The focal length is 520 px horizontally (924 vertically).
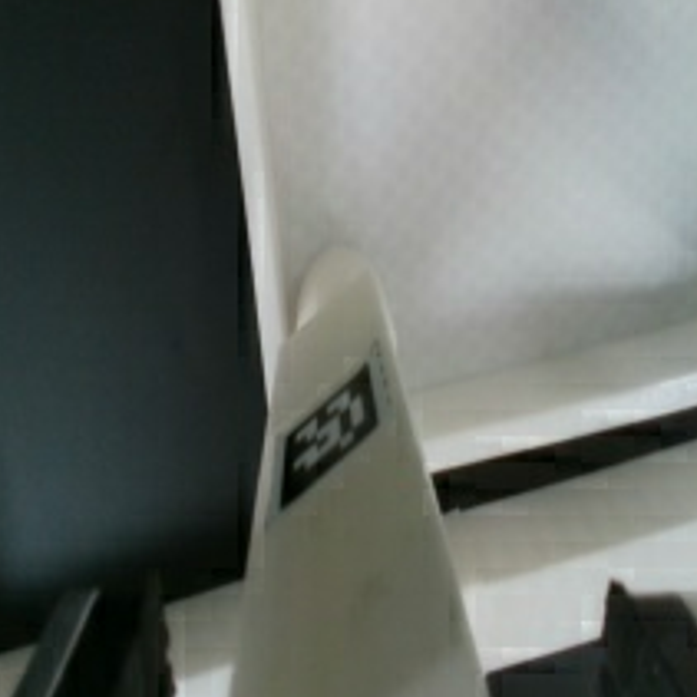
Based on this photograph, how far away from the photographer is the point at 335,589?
0.239 feet

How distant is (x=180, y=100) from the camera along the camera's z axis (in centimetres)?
17.5

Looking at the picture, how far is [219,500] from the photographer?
0.202 meters

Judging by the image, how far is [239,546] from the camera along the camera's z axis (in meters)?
0.206

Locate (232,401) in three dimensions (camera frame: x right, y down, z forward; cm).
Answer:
(-4.3, 1.1, 19.5)

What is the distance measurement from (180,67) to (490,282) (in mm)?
116

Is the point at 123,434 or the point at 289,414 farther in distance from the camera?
the point at 123,434

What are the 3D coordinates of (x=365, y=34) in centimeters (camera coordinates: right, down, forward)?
(0.5, -5.8, 17.3)

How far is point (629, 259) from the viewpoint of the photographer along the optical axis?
193 millimetres

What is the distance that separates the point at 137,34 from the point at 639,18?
168 mm

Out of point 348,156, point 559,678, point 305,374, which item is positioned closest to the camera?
point 305,374

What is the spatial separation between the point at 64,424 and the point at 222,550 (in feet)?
0.208

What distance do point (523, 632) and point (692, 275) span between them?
98 millimetres

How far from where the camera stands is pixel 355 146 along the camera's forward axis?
0.179 meters

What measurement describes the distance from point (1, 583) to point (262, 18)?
6.20 inches

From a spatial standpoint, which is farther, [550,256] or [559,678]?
[559,678]

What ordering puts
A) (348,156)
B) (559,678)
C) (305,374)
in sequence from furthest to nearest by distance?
(559,678)
(348,156)
(305,374)

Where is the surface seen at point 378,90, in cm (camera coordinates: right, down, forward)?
(1.0, -4.9, 17.6)

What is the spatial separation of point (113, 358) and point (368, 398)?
12.3cm

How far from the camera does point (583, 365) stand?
0.194 m

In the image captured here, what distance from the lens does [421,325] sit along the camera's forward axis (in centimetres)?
19.2

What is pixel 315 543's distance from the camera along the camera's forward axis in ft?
0.273

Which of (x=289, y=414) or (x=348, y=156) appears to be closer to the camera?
(x=289, y=414)
